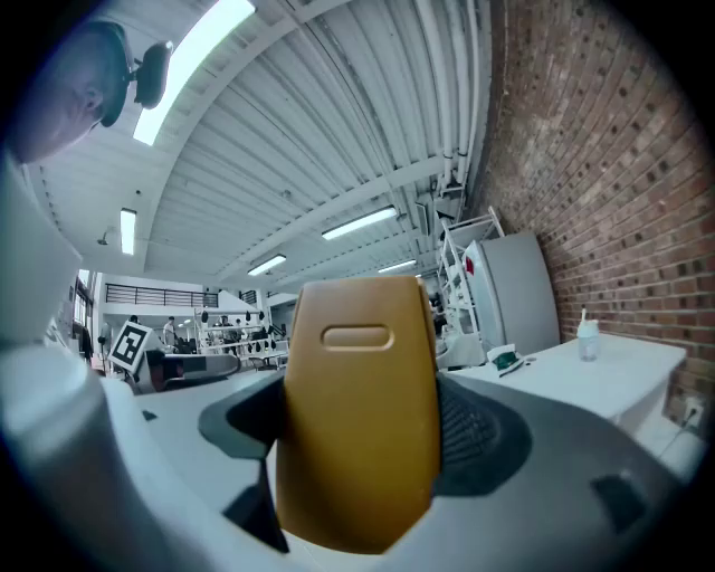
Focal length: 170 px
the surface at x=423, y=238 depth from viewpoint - 4.28 metres
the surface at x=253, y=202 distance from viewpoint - 2.03 metres
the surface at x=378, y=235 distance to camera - 3.87 metres
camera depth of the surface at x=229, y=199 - 1.82 metres
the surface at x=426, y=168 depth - 1.84 metres
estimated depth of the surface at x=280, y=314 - 5.50 metres
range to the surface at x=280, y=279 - 4.79 metres
